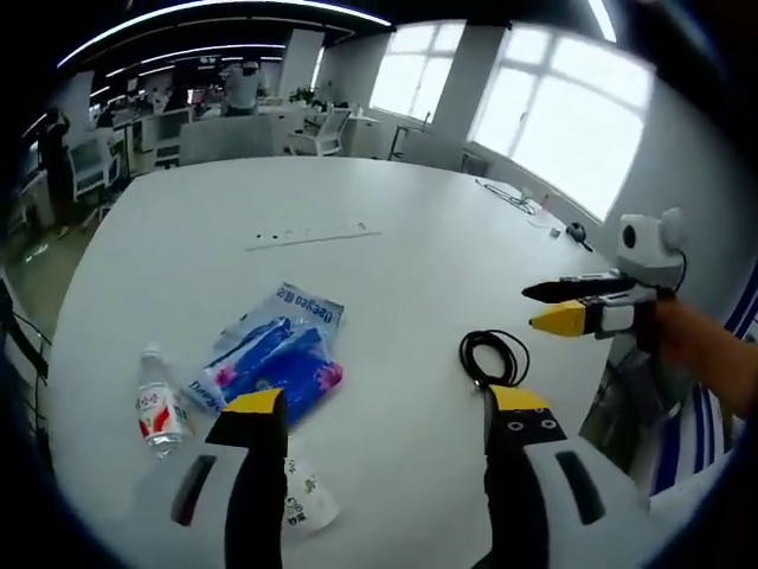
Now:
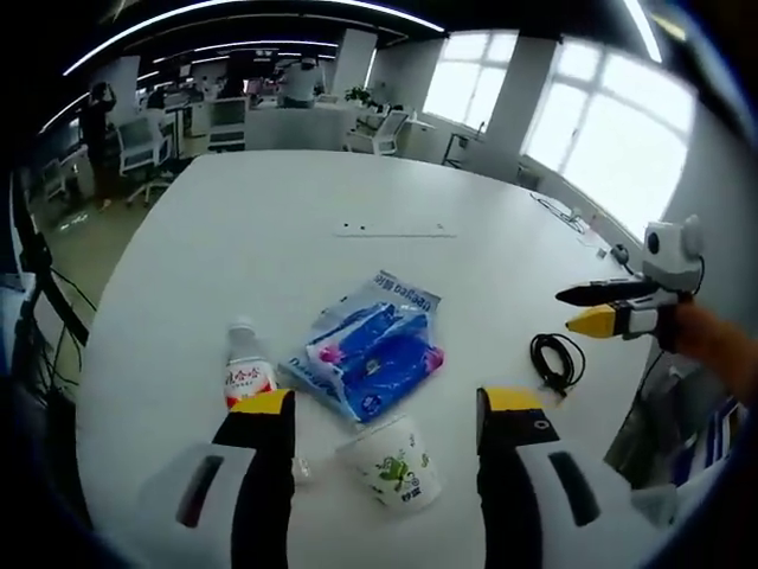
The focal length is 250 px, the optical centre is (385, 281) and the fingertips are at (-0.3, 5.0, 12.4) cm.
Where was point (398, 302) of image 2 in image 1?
[295, 316]
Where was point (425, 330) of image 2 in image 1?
[320, 344]
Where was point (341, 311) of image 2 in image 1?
[241, 329]
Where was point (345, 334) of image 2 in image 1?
[241, 354]
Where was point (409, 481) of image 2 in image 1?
[291, 507]
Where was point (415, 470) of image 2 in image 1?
[296, 495]
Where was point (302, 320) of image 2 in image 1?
[206, 342]
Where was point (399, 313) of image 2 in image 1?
[293, 328]
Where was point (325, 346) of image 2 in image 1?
[221, 368]
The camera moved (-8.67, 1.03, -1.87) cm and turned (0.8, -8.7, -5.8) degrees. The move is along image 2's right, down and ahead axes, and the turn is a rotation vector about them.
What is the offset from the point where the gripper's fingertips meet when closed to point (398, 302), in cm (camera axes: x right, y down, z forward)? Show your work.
In image 1: (295, 316)
Lens distortion: small
Corrected for the turn = (295, 316) rotated by (-0.8, 8.7, 5.8) degrees = (333, 311)
Disparity in x = 333 − 398 = -65 px
Pixels from centre = 333 − 385 = -52 px
Depth = (focal length × move right − pixels from centre × move ahead) / disparity = (250 × (-8.67) − (-52) × (-1.87)) / (-65) = (-2167.5 − 97.24) / (-65) = -2264.74 / (-65) = 34.8 cm
Right of the camera = (x − centre x) × depth / focal length = (398 − 385) × 34.8 / 250 = 1.8 cm
Down from the camera = (y − centre y) × depth / focal length = (302 − 281) × 34.8 / 250 = 2.9 cm
Offset = (right, down, depth) − fingertips = (1.8, 2.9, 34.8) − (-0.3, 5.0, 12.4) = (2.1, -2.1, 22.4) cm
Would closing now pinch that exact spot? no
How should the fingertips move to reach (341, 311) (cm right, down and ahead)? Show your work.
In image 1: (241, 329)
Lens distortion: too large to triangulate
Depth ≈ 31.4 cm
Right of the camera = (x − centre x) × depth / focal length = (341 − 385) × 31.4 / 250 = -5.5 cm
Down from the camera = (y − centre y) × depth / focal length = (311 − 281) × 31.4 / 250 = 3.8 cm
Offset = (right, down, depth) − fingertips = (-5.5, 3.8, 31.4) − (-0.3, 5.0, 12.4) = (-5.2, -1.2, 19.0) cm
Would closing now pinch that exact spot? no
